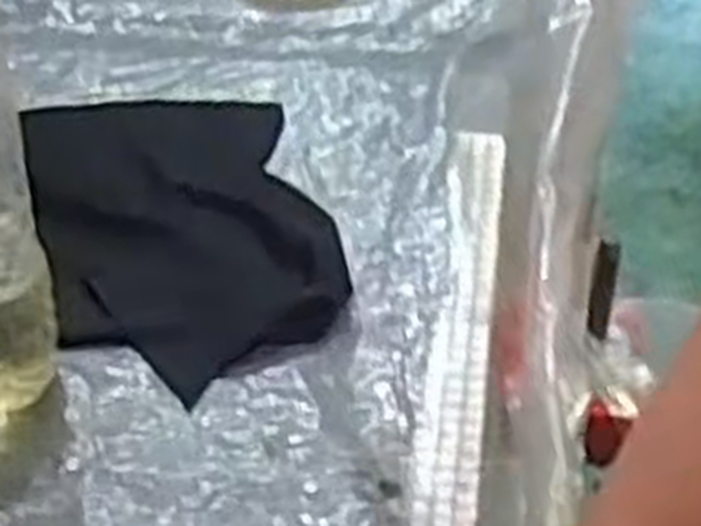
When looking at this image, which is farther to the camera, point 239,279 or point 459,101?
point 459,101

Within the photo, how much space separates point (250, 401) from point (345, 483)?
0.069 metres

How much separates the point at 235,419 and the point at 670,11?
209.9cm

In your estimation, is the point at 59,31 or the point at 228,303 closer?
the point at 228,303

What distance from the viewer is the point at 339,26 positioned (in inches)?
38.35

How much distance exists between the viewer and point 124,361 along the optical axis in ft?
2.361

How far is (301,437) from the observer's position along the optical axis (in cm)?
68.3

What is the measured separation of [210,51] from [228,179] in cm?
14.5

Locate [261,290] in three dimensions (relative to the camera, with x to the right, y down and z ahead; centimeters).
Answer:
(-4.6, 1.4, 75.1)

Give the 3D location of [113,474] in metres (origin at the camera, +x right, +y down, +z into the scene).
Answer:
(-0.110, 0.098, 0.667)

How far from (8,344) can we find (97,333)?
0.071 meters

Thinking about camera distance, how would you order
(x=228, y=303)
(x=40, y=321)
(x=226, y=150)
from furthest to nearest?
(x=226, y=150) > (x=228, y=303) > (x=40, y=321)

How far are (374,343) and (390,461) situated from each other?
0.261 ft

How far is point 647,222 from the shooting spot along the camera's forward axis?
2.213 m

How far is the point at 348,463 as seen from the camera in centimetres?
67.0

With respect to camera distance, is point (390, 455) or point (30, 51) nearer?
point (390, 455)

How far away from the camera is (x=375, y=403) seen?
27.60 inches

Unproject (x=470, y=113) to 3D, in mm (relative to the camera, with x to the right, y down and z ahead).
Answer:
(72, -90, 878)

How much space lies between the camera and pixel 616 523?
1.315 ft

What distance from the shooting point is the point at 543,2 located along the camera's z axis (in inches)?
38.78

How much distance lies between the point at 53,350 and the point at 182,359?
6.5 centimetres

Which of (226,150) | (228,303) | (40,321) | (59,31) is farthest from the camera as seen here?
(59,31)

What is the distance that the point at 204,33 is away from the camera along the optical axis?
96.7 cm
